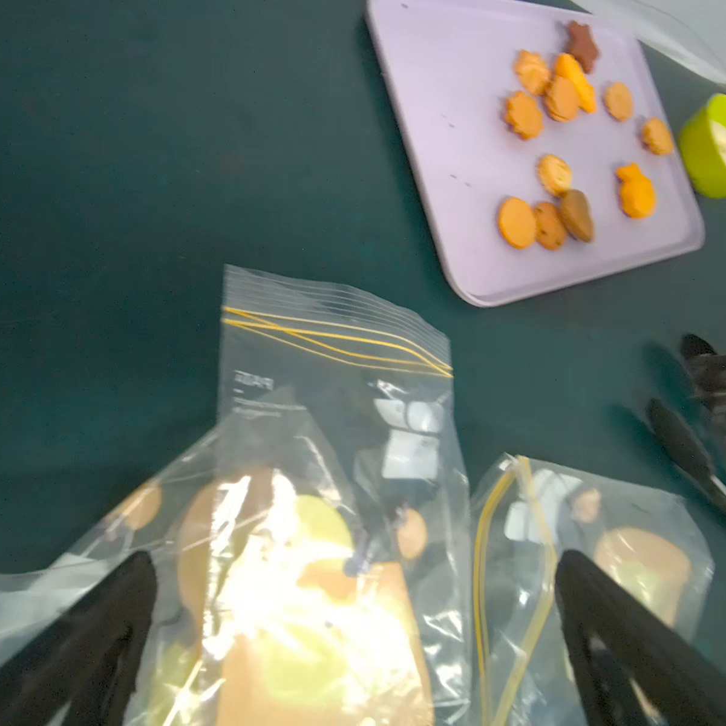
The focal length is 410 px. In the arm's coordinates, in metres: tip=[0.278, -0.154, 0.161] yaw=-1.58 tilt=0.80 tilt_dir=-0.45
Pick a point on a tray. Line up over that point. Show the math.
Tray: at (439, 125)
Spot straight below the gripper: (246, 509)
Error right in the picture: about 0.142 m
Error up in the picture: about 0.281 m
Picture right, in the arm's axes = (cos(yaw), sin(yaw)) = (cos(-1.58), sin(-1.58)) = (-0.009, -1.000)
Picture up, in the arm's axes = (-sin(yaw), cos(yaw)) = (1.000, -0.009)
Move = error right * picture right + error up * picture up = 0.142 * (-0.009, -1.000) + 0.281 * (1.000, -0.009) = (0.280, -0.145) m
Target = tip + move = (0.278, -0.154) + (0.280, -0.145) = (0.558, -0.299) m
Length of the move = sqrt(0.280^2 + (-0.145)^2) = 0.315 m
Lined up already (within 0.02 m)? 0.315 >= 0.02, so no
